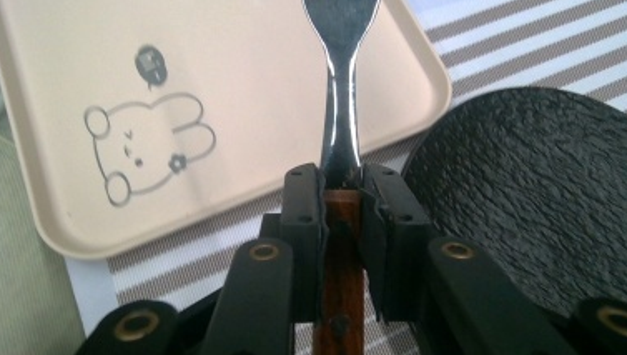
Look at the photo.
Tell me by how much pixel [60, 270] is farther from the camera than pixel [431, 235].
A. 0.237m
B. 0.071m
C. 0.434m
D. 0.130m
D
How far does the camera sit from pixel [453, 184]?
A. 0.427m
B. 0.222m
B
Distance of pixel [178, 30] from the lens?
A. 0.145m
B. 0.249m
B
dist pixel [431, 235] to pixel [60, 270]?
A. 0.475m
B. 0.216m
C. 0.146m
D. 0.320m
B
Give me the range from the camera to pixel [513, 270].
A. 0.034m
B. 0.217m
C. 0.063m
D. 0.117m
B
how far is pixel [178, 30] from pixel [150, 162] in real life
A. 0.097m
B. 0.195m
A
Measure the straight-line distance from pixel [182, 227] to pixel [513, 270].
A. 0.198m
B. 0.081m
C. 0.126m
A
